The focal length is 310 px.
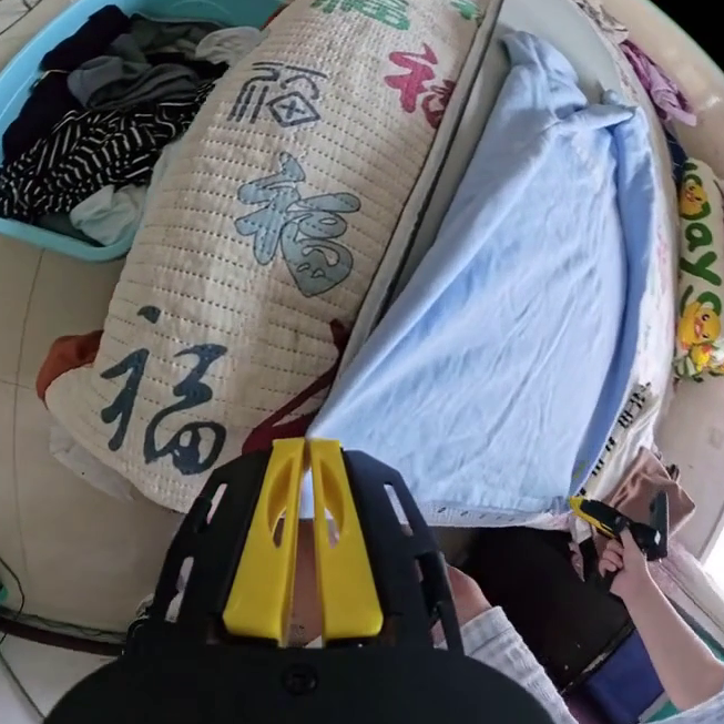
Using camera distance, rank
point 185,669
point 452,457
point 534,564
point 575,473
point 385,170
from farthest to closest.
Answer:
point 534,564 → point 575,473 → point 452,457 → point 385,170 → point 185,669

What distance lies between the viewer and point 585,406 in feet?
1.615

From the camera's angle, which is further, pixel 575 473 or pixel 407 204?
pixel 575 473

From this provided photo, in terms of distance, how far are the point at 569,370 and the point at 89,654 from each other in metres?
1.630

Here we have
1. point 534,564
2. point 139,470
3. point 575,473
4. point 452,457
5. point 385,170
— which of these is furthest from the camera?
point 534,564

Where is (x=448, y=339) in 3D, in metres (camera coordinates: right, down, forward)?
(0.074, -0.021, 0.269)

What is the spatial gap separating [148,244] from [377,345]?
0.592 ft

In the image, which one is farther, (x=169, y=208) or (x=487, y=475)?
(x=487, y=475)

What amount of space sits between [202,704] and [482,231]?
272 millimetres

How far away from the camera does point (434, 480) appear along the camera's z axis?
30.7cm

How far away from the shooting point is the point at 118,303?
0.620 feet

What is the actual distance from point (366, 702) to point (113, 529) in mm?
1025

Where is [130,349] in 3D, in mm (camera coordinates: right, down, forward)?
(-160, -17, 180)

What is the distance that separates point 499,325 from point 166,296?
29.7cm

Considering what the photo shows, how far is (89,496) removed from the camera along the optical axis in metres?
0.579

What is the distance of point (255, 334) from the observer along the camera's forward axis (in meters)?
0.205

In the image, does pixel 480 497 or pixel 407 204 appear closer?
pixel 407 204

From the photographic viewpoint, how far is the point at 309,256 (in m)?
0.219

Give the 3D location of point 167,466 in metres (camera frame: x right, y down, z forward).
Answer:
(-0.140, 0.071, 0.186)

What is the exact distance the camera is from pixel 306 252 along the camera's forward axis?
8.54 inches

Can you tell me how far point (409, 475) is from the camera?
0.939 ft

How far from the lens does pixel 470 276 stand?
0.270 meters

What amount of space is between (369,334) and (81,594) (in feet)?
4.121
